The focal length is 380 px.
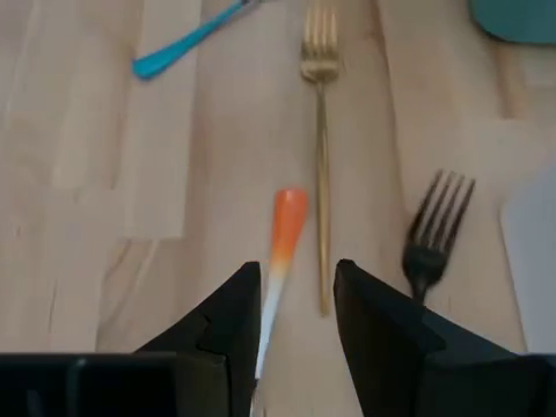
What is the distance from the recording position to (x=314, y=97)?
263 millimetres

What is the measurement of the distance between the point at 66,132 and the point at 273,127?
0.146 meters

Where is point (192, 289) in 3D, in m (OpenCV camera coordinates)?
(-0.051, 0.048, 0.220)

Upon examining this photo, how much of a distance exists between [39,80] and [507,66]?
33.9cm

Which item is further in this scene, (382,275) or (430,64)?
(430,64)

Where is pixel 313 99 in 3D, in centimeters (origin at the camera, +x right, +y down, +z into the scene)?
(2.4, -7.6, 26.3)

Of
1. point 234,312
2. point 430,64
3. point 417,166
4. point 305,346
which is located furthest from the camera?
point 430,64

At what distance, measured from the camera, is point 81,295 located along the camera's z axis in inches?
8.66

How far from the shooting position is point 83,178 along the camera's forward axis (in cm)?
24.6

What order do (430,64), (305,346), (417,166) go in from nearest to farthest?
1. (305,346)
2. (417,166)
3. (430,64)

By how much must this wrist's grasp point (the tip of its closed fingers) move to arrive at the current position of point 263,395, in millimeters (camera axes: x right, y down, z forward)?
(-15, 82, 91)

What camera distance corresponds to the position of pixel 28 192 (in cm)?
24.3

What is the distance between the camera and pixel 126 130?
0.844ft

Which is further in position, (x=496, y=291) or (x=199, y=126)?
(x=199, y=126)

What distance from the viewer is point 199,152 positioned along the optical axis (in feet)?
0.822

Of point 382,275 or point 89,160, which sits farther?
point 89,160

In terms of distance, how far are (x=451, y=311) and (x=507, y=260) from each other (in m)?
0.047

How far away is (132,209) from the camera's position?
238mm

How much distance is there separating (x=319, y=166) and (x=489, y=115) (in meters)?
0.121

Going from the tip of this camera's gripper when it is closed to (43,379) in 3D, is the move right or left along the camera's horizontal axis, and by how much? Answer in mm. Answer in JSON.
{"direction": "left", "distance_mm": 29}

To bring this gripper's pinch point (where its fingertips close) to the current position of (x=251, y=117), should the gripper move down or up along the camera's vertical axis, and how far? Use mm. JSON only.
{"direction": "up", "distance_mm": 82}

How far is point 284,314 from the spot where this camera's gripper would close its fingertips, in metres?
0.113

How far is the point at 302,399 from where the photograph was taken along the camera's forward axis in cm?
20.0

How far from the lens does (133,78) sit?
0.272 meters

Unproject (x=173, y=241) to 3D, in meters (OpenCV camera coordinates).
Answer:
(-0.065, 0.020, 0.230)

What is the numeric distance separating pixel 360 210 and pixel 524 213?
3.41 inches

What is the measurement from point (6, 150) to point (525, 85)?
362mm
